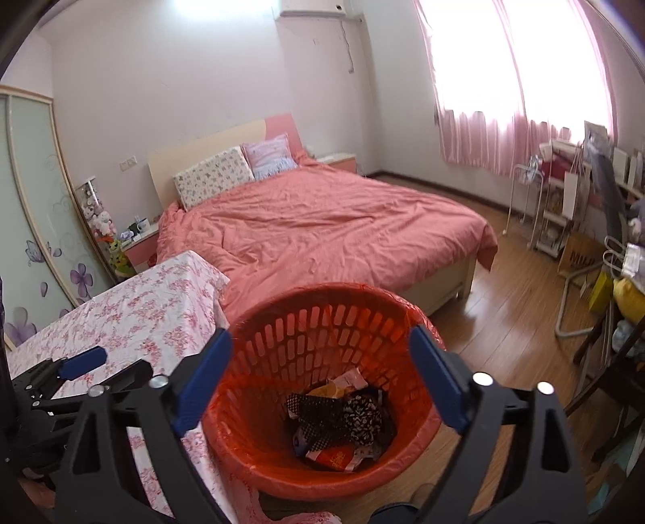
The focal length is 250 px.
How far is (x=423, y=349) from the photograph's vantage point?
10.3 cm

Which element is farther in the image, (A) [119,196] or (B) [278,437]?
(A) [119,196]

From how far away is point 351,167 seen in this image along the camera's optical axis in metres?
2.388

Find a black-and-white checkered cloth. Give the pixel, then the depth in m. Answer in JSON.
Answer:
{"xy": [319, 419], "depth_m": 0.365}

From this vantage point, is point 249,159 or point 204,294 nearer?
point 204,294

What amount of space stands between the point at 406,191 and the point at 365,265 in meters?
0.724

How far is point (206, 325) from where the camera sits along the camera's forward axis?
38.3 cm

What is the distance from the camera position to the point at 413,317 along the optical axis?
0.266m

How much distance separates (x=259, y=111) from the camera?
206.4 cm

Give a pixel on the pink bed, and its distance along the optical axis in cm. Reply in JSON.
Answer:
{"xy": [323, 226], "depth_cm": 109.6}

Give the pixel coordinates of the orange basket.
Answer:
(282, 464)

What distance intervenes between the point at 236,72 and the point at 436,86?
6.240 feet

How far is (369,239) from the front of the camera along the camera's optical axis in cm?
88.9

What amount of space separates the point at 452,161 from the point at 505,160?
0.652 m

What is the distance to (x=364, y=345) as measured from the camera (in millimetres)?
376

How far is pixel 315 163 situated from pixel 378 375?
2.012m

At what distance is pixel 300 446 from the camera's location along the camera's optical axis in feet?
1.150

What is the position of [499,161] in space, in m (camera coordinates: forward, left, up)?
(1.544, -1.468, 0.844)

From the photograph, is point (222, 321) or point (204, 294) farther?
point (222, 321)

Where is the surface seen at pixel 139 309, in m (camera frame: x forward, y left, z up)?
(0.368, 0.341, -0.086)
